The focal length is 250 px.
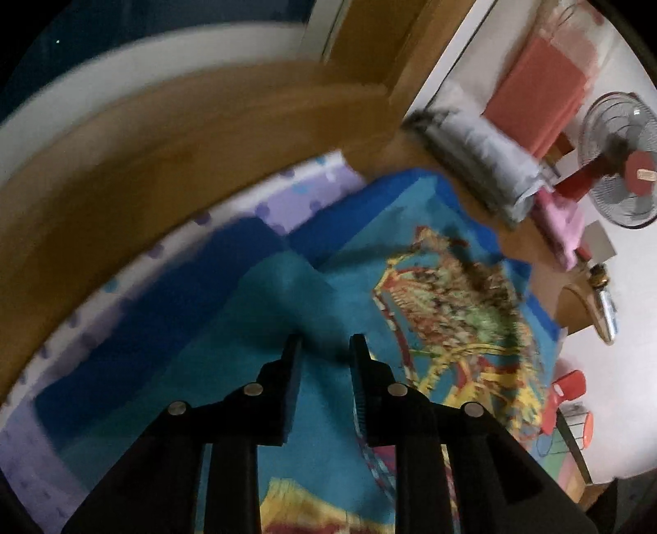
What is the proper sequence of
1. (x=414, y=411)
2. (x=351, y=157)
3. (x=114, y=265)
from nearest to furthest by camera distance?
1. (x=414, y=411)
2. (x=114, y=265)
3. (x=351, y=157)

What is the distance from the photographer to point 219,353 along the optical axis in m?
0.133

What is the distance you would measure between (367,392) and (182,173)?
0.564 ft

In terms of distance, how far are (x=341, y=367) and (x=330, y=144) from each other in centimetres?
22.2

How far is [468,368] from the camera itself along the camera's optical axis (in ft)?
0.587

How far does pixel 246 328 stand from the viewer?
14.3cm

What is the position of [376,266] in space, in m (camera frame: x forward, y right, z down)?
(0.191, 0.037, -0.009)

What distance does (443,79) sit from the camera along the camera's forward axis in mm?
305

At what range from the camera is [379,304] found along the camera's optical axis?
7.06 inches

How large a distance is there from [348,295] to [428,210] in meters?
0.142

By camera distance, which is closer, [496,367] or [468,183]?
[496,367]

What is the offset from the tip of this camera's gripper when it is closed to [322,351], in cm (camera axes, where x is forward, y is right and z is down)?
(1.5, -0.3, 0.8)

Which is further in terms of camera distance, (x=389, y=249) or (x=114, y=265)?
(x=389, y=249)

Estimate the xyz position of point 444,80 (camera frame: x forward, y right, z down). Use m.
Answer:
(0.314, 0.209, -0.354)

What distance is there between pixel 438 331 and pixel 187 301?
18.4cm

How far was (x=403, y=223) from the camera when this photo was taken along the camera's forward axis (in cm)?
22.3

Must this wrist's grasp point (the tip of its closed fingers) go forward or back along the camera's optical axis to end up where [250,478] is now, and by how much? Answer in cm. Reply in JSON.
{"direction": "back", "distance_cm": 8.8}

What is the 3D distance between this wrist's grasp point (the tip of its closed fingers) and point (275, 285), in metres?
0.047

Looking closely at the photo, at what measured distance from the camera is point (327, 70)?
0.198m

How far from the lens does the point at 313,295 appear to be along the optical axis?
15.4cm

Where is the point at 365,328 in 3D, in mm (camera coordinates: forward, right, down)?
(168, 26, 34)

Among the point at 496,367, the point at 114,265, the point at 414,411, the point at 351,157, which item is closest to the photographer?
the point at 414,411

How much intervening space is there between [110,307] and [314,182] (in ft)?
0.632

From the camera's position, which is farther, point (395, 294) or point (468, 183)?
point (468, 183)

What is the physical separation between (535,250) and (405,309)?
379 mm

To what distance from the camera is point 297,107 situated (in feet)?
0.574

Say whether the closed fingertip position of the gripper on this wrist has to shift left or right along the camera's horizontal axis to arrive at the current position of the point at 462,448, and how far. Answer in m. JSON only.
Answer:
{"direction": "right", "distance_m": 0.035}
